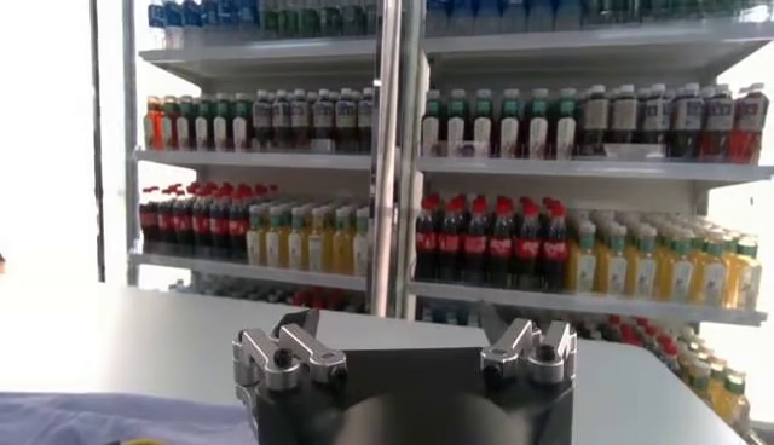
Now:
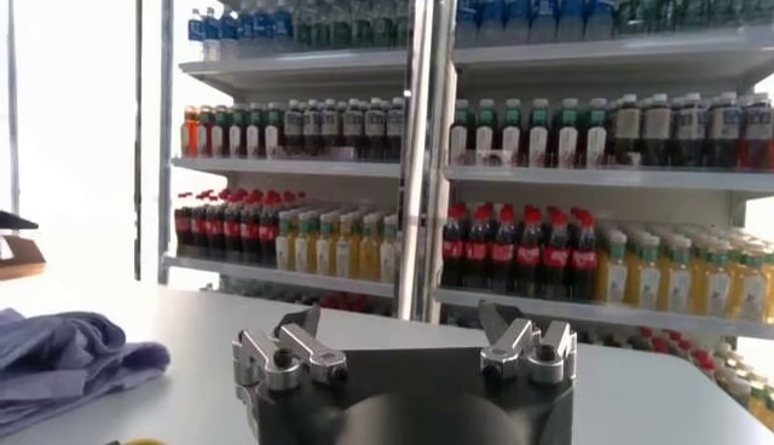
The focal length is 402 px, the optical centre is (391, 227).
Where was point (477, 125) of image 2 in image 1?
[448, 115]
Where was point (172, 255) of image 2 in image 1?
[139, 252]
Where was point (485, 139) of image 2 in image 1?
[457, 130]
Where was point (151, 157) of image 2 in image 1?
[114, 150]
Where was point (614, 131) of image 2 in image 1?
[584, 121]
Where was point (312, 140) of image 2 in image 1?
[282, 132]
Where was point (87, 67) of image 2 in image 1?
[41, 53]
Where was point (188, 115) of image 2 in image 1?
[151, 106]
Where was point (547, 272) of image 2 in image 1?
[519, 263]
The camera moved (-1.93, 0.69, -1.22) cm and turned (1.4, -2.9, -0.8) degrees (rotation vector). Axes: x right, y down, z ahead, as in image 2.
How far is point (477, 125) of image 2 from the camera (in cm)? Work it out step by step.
Match in image 1: (448, 115)
Lens distortion: small
Without the rotation = (448, 115) rotated by (-1.4, 2.9, 0.8) degrees = (470, 126)
Disparity in x = 470 - 477 = -7 px, too small to triangulate
Estimated depth: about 115.4 cm
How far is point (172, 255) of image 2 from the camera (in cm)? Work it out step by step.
Match in image 1: (139, 252)
Lens distortion: small
Without the rotation = (139, 252) rotated by (-1.4, 2.9, 0.8) degrees = (166, 258)
Disparity in x = 166 - 172 = -6 px, too small to triangulate
Estimated depth: about 145.2 cm
